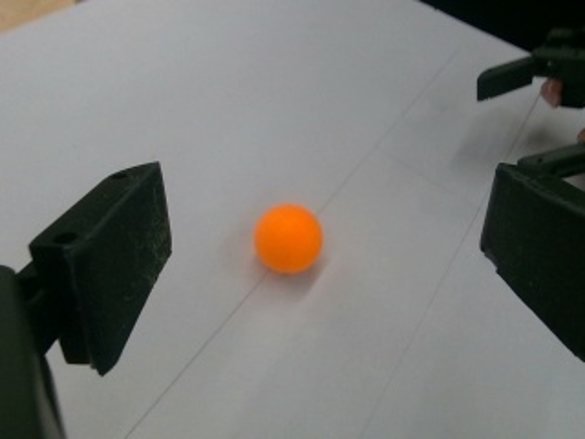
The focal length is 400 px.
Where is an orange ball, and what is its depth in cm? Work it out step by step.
Position in the image: (289, 233)
Edges: (288, 205), (288, 273)
Apparent size = 273 - 205 = 68 px
Actual size ~ 3.8 cm
Depth = focal length * actual size / apparent size = 400 * 3.8 / 68 = 22.4 cm
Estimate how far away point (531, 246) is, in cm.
8.5
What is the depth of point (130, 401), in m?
0.192
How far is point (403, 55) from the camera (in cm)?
39.9
